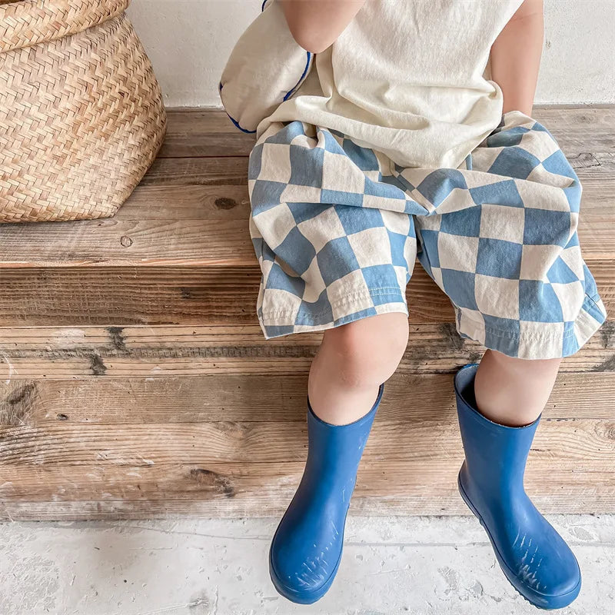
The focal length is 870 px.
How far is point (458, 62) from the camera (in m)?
0.668
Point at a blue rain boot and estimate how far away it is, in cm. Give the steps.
Location: (512, 504)
Endpoints: (457, 373), (556, 608)
Size in pixels = sqrt((556 - 457)^2 + (608 - 373)^2) = 255 px
Physical size ≈ 20.6 cm
Depth = focal length * physical size / size in pixels = 870 * 20.6 / 255 = 70.3 cm
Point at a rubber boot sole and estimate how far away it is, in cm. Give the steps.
Location: (512, 577)
Endpoints: (457, 477), (556, 608)
Size in pixels = sqrt((556 - 457)^2 + (608 - 477)^2) = 164 px
Physical size ≈ 13.1 cm
Depth = focal length * physical size / size in pixels = 870 * 13.1 / 164 = 69.5 cm
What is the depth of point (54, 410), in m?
0.743
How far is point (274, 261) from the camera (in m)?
0.631
